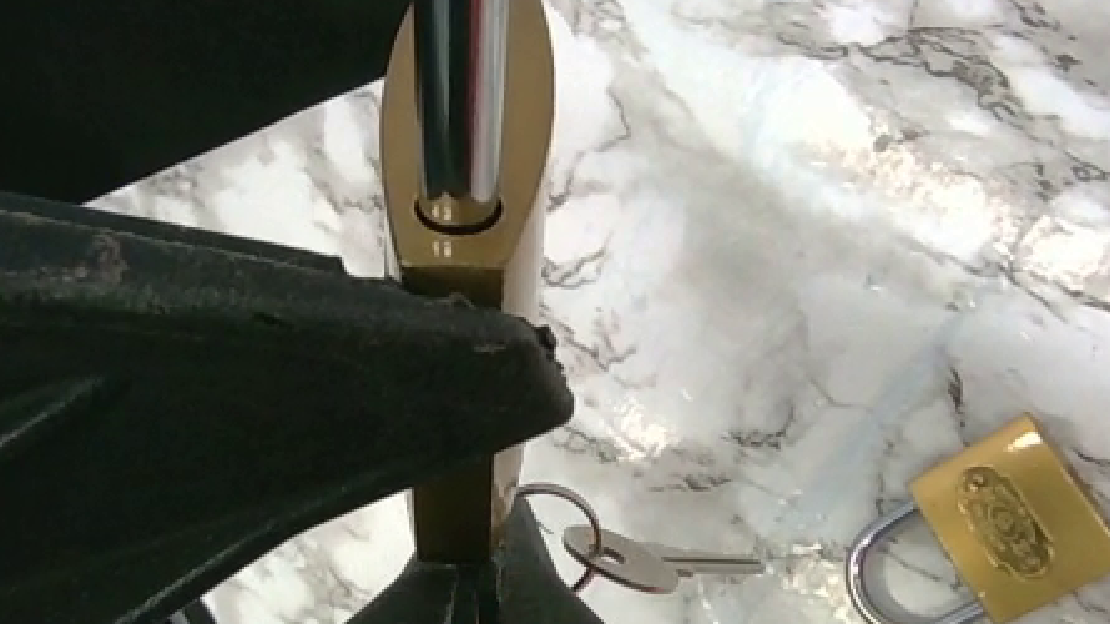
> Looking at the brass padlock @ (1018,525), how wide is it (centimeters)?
3.6 cm
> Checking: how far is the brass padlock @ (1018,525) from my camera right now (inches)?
8.2 in
